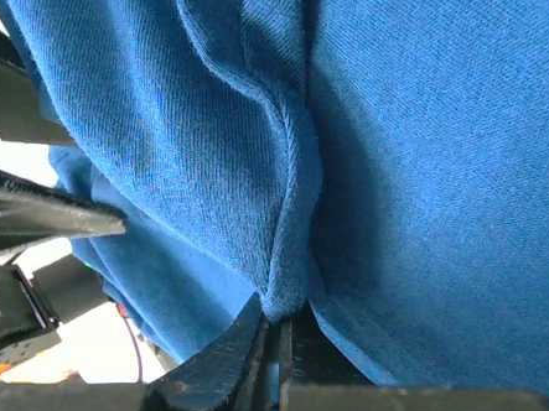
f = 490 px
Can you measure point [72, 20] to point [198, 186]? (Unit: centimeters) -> 5.5cm
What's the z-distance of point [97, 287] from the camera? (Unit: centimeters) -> 47.6cm
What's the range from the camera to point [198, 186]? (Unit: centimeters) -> 12.1cm
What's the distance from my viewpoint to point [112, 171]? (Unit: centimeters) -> 13.4cm
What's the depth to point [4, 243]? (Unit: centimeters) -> 19.8cm
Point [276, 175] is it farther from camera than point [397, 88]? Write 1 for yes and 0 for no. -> 1
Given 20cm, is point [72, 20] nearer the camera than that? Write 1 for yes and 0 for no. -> 1
